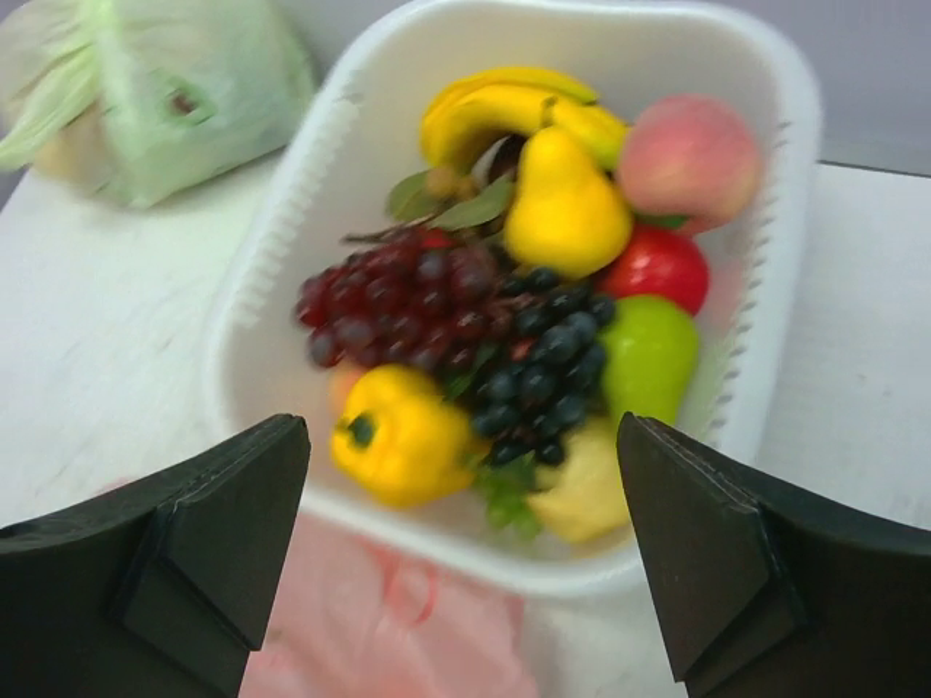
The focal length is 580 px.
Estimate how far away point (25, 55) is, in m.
0.502
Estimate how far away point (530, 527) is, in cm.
36.2
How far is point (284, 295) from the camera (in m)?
0.353
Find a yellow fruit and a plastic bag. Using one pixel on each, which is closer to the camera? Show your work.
Yellow fruit: at (570, 221), depth ≈ 32.3 cm
Plastic bag: at (134, 101), depth ≈ 47.3 cm
Comparison: 32.3 < 47.3
Answer: yellow fruit
